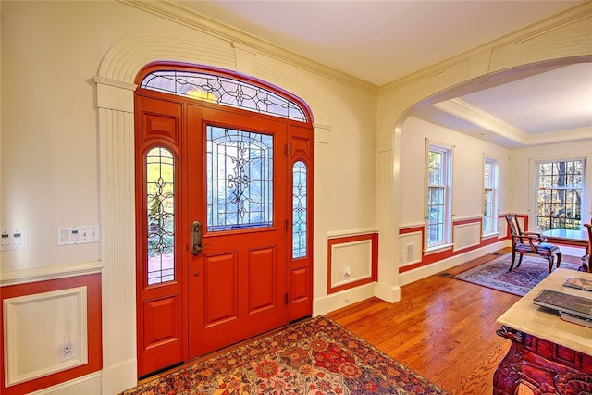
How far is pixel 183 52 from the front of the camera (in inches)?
78.1

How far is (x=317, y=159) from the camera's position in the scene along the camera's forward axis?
9.09ft

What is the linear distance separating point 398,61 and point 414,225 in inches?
98.6

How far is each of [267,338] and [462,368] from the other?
5.51ft

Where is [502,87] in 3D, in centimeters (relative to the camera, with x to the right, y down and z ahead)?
(271, -144, 327)

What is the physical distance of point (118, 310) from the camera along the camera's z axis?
1774 mm

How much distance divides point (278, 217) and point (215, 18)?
1.83 meters

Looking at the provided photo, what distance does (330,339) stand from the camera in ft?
7.93

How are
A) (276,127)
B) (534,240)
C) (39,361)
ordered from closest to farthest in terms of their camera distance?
1. (39,361)
2. (276,127)
3. (534,240)

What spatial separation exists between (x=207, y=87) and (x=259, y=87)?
515 mm

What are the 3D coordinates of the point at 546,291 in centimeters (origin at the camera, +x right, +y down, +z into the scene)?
(140, 53, 139)

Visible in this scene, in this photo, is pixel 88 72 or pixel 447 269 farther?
pixel 447 269

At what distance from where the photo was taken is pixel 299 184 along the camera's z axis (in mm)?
2730

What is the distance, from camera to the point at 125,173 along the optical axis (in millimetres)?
1775

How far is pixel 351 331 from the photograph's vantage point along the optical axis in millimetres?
2568

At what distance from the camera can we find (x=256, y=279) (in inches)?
96.7

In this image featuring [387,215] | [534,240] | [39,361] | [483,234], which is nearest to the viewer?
[39,361]

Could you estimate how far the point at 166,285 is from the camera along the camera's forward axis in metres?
1.99

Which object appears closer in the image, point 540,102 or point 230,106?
point 230,106

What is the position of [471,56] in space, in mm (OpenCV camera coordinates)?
(1732, -1390, 2459)

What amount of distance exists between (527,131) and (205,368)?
768 centimetres

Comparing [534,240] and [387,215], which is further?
[534,240]

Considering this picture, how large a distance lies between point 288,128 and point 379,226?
182cm
